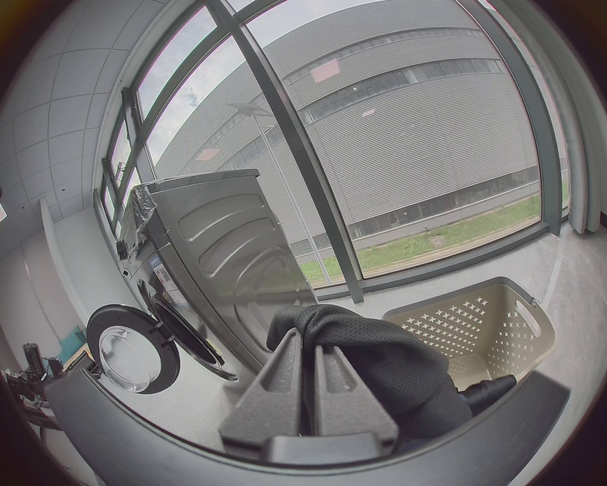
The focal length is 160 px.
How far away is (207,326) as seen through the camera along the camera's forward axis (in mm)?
269

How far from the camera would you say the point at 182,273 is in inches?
9.96

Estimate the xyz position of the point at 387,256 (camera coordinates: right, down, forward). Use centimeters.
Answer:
(50.8, 8.9, 93.6)

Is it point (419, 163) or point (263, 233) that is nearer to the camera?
point (263, 233)

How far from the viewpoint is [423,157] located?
64.8 cm

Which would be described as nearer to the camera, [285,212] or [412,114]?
[412,114]

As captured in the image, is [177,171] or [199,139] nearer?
[199,139]

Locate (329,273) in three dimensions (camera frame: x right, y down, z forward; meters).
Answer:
(0.171, 0.208, 1.087)

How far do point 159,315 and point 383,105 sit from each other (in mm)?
1320

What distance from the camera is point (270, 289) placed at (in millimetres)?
450

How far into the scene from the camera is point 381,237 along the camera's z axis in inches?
35.49

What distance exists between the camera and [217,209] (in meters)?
0.362

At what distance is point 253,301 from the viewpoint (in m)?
0.383

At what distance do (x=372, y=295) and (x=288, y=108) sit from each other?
3.682ft

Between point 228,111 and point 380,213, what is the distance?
1119 millimetres

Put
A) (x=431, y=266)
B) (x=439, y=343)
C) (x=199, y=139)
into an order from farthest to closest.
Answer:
(x=199, y=139), (x=431, y=266), (x=439, y=343)

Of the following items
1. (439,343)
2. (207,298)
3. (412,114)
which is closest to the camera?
(207,298)

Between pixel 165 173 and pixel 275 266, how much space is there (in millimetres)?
1595

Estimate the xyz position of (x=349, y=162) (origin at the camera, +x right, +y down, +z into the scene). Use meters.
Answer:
(0.236, -0.412, 0.787)

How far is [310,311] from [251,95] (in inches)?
45.25

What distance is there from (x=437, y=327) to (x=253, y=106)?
129.0 centimetres

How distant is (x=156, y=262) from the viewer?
0.781ft

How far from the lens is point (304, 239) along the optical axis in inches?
41.03
